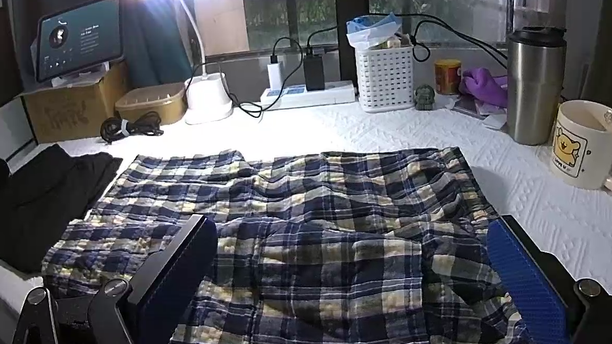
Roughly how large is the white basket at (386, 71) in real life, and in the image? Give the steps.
Real size ≈ 10.9 cm
Opposite edges: (383, 49), (388, 110)
Apparent size = √((388 - 383)² + (110 - 49)²) = 61 px
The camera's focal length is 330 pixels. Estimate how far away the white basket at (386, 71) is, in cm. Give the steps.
Distance = focal length × real size / apparent size = 330 × 10.9 / 61 = 59.0 cm
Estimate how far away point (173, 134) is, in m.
0.550
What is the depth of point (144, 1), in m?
0.560
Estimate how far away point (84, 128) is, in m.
0.534
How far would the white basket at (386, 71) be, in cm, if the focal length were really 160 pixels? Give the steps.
Distance = focal length × real size / apparent size = 160 × 10.9 / 61 = 28.6 cm
